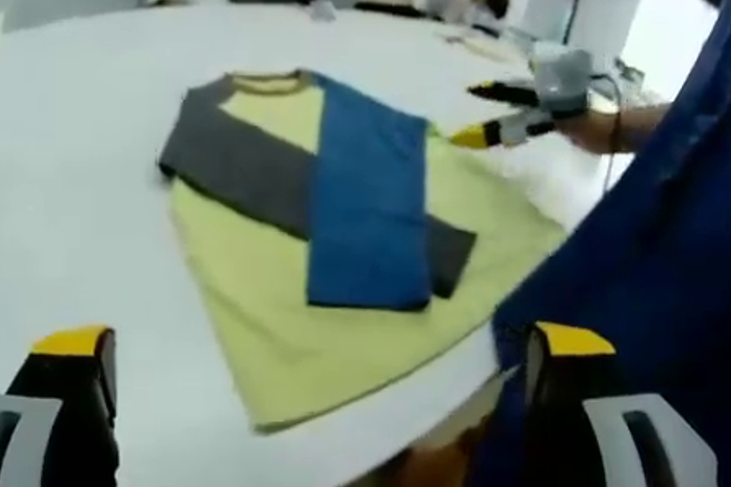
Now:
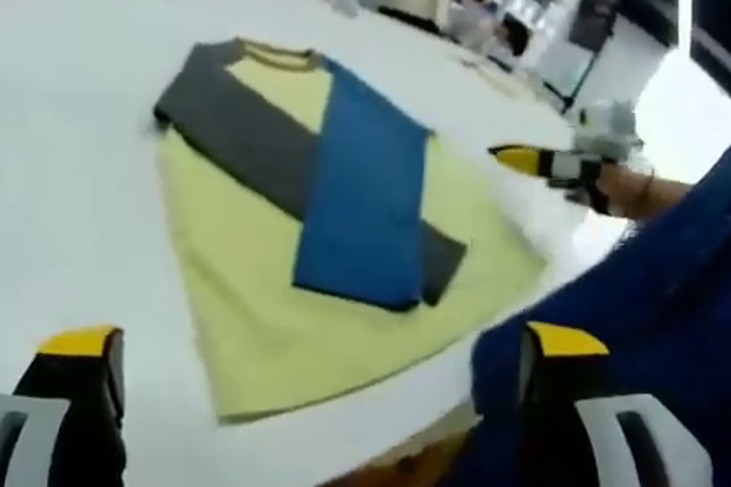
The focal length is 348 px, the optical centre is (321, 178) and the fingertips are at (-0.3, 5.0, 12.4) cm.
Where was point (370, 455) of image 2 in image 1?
[403, 444]
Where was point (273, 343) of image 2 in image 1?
[295, 358]
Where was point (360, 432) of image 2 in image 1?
[388, 425]
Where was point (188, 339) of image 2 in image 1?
[219, 364]
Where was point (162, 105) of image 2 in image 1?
[165, 158]
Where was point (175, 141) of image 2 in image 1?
[183, 190]
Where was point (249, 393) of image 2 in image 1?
[278, 405]
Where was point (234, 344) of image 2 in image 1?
[260, 363]
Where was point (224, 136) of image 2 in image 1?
[226, 174]
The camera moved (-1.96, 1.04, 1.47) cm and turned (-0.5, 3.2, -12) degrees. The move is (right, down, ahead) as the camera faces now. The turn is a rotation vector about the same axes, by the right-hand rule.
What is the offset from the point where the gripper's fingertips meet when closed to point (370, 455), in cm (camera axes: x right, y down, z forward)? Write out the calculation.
In image 1: (403, 444)
Lens distortion: too large to triangulate
Depth by eye ~ 13.6 cm
Right of the camera ~ 2.5 cm
Down from the camera ~ 14.3 cm
From the fingertips = (right, down, depth) - fingertips = (2.5, 14.3, 13.6) - (-0.3, 5.0, 12.4) = (2.8, 9.3, 1.2) cm
Would the fingertips close on that exact spot? no
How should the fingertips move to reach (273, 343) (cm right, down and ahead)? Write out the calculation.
In image 1: (295, 358)
Lens distortion: too large to triangulate
Depth by eye ~ 16.8 cm
Right of the camera ~ -2.6 cm
Down from the camera ~ 8.7 cm
From the fingertips = (right, down, depth) - fingertips = (-2.6, 8.7, 16.8) - (-0.3, 5.0, 12.4) = (-2.3, 3.7, 4.4) cm
Would the fingertips close on that exact spot? no
